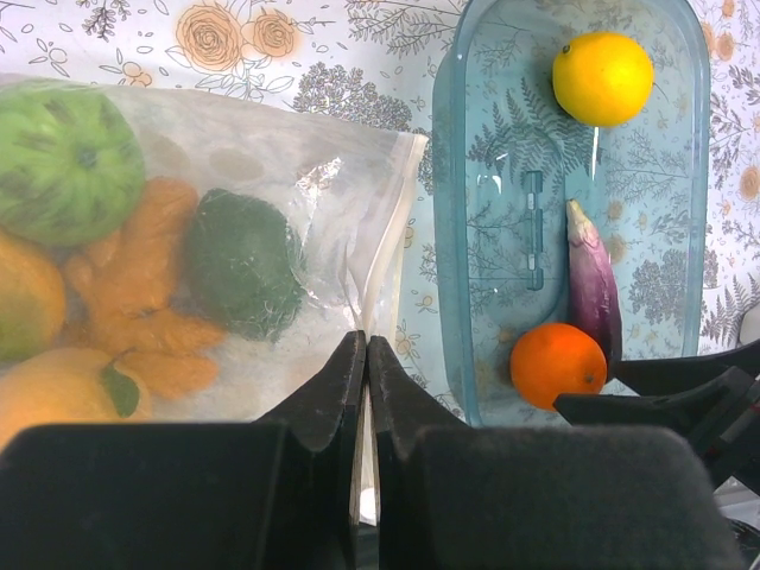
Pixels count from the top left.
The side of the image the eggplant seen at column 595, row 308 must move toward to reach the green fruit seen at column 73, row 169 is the left.
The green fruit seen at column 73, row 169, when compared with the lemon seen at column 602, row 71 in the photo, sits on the left.
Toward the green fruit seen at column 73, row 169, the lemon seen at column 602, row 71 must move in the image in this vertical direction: down.
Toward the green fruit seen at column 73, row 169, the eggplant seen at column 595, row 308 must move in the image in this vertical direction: up.
